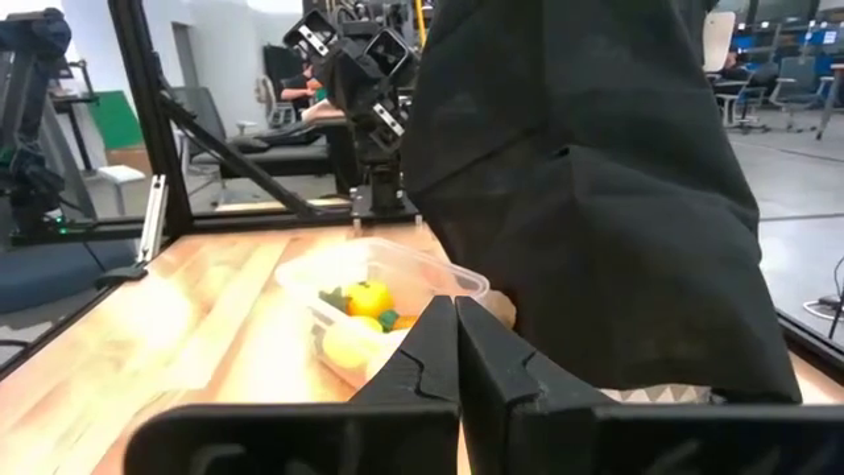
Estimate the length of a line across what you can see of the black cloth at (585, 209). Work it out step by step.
Physical span ~ 26.6 cm
Edges: (442, 241), (742, 174)
Span in pixels = sqrt((742 - 442)**2 + (241 - 174)**2) = 307 px
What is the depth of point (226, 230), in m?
0.76
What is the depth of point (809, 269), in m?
2.06
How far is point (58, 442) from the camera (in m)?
0.33
